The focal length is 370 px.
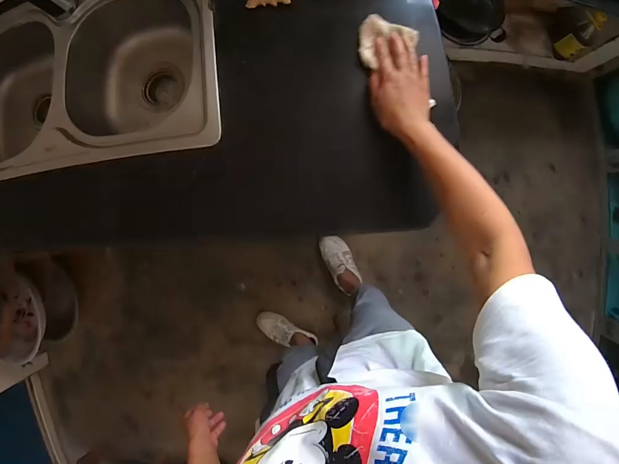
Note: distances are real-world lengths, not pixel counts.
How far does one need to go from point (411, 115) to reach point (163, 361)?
1308mm

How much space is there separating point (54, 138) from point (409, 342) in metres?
0.67

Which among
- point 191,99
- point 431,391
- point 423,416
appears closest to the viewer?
point 423,416

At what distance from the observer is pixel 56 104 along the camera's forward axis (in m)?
0.53

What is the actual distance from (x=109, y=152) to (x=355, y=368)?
0.50 m

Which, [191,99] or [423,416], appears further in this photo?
[191,99]

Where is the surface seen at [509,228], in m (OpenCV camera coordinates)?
(0.217, -0.004, 0.358)

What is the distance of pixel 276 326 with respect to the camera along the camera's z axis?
1298mm

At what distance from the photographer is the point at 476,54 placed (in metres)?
1.20

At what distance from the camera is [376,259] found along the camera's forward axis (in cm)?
133.4

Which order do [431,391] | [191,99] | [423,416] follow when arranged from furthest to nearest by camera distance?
[191,99], [431,391], [423,416]

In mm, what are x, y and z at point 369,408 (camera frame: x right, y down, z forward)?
(50, 132, 257)

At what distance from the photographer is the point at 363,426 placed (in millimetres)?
246

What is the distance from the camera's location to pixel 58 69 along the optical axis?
520 mm

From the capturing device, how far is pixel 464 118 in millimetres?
1329

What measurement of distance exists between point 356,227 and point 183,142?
360 millimetres

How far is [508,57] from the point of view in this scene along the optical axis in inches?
47.17

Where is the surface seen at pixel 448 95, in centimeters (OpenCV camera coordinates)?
(22.2, -20.7, 52.2)

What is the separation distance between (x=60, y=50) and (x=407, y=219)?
698mm

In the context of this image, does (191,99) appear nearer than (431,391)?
No

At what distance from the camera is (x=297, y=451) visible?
0.27m

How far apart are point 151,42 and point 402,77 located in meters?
0.53
